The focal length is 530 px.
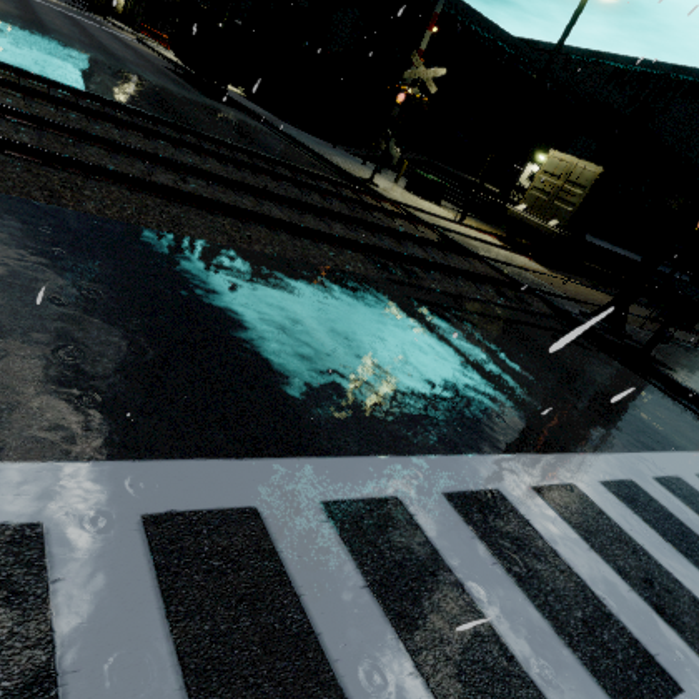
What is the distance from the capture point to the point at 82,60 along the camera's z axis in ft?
64.9

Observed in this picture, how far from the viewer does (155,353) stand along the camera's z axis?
15.6 ft

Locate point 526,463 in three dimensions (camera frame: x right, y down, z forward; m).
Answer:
(1.94, 1.24, 6.46)

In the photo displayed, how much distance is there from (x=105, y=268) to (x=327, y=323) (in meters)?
2.98

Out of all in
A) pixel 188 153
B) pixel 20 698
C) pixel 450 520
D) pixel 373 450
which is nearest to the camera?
pixel 20 698

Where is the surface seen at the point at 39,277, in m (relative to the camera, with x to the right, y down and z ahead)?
(-3.09, -0.72, 4.90)

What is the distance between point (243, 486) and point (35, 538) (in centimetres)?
145

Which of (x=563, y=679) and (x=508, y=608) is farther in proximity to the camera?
(x=508, y=608)

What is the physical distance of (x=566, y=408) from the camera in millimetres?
8781

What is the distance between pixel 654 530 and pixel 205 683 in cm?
555

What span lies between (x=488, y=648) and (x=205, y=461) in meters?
2.23

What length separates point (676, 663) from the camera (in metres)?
4.66

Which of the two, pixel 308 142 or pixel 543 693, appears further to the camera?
pixel 308 142

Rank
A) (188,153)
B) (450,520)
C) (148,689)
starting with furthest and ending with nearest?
(188,153)
(450,520)
(148,689)

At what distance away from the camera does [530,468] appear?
6385 millimetres

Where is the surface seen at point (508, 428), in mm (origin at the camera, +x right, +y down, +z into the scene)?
(1926, 939, 7074)

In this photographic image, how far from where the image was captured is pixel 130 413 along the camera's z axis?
395 centimetres

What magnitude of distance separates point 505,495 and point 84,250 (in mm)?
5260

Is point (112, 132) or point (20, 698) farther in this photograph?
point (112, 132)

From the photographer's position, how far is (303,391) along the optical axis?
5.46 m

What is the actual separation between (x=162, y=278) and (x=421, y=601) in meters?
4.37

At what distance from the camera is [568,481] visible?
6.55 metres

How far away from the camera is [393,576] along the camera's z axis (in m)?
3.91
